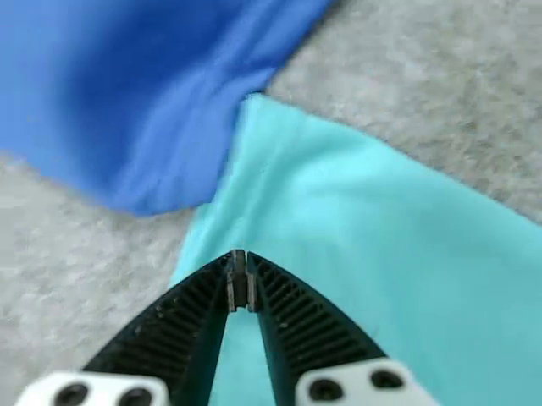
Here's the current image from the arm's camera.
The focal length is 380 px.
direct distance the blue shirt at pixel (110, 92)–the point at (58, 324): 82 millimetres.
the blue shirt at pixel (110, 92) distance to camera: 114 millimetres.
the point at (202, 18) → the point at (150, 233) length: 72 millimetres.
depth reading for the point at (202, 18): 118 millimetres.
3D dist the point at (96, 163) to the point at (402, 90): 108 millimetres.
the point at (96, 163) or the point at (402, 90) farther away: The point at (402, 90).
